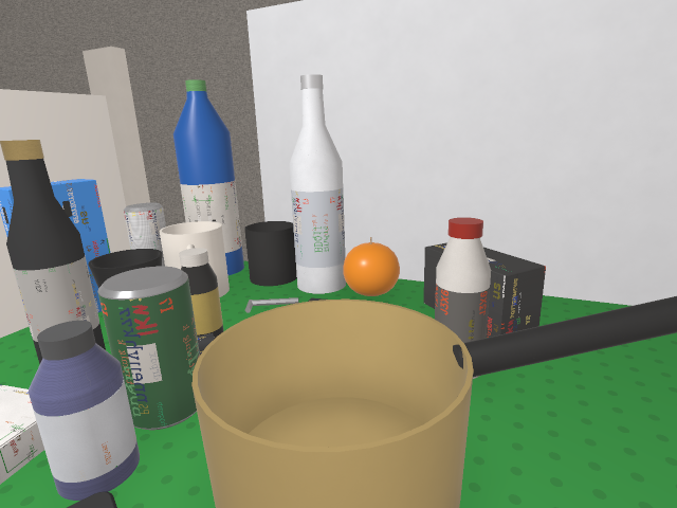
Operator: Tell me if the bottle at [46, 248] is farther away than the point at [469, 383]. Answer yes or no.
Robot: yes
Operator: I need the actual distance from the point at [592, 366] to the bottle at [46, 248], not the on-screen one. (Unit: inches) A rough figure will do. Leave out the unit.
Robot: 21
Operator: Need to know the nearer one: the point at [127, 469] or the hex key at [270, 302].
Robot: point at [127, 469]
